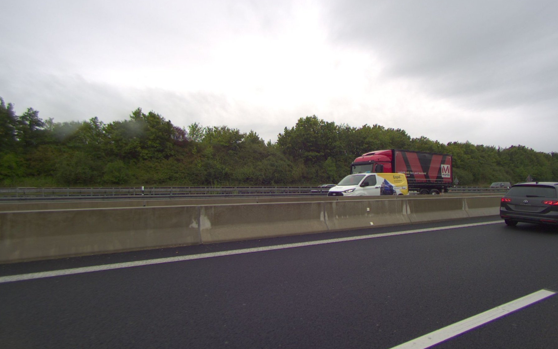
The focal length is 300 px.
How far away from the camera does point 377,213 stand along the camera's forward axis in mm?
9577

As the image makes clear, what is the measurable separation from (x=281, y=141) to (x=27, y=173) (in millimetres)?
39607

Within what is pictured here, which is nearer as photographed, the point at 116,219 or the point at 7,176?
the point at 116,219

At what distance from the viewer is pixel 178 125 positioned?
5203 cm

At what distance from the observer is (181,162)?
4754cm

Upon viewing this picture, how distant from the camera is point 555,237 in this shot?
801 centimetres

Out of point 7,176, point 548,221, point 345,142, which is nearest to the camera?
point 548,221

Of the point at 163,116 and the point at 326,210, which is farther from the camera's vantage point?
the point at 163,116

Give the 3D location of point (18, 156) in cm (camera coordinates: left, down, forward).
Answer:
(3460, -227, 4064)

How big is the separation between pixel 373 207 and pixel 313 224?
7.90 feet

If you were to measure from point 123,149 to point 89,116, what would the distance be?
22.8ft

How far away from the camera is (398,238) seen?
24.2 feet

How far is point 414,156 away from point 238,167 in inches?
1239

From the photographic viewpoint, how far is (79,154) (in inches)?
1650

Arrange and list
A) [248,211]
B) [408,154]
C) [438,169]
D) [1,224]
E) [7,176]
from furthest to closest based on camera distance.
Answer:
1. [7,176]
2. [438,169]
3. [408,154]
4. [248,211]
5. [1,224]

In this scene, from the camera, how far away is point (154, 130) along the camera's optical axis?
4757cm

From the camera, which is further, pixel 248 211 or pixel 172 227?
pixel 248 211

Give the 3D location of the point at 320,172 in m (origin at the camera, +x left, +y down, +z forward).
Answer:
(-7.67, -0.30, 56.30)

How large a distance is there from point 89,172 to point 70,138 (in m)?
8.06

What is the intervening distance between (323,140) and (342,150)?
473 cm

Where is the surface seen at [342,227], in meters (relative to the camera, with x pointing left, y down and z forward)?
(-1.80, 1.46, 8.64)

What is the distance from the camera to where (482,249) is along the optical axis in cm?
643

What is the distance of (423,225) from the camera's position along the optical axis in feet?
30.5
